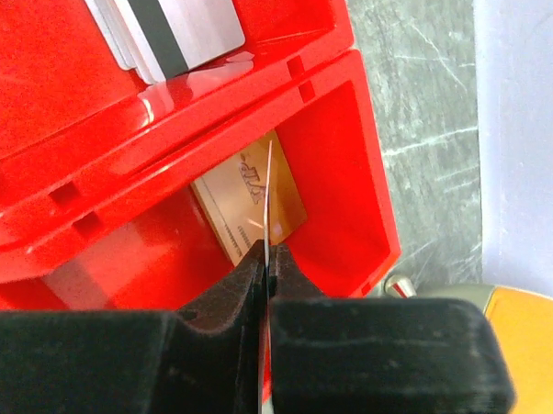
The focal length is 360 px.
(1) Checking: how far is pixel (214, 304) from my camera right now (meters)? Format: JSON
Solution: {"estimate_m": 0.083}
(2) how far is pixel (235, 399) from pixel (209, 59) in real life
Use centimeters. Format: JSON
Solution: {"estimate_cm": 15.5}
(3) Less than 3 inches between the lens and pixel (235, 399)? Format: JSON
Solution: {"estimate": true}
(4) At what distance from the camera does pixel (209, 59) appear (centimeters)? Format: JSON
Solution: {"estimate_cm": 17.4}
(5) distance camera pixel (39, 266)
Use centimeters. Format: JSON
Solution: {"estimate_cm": 9.8}
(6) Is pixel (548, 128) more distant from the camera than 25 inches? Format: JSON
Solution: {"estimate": false}
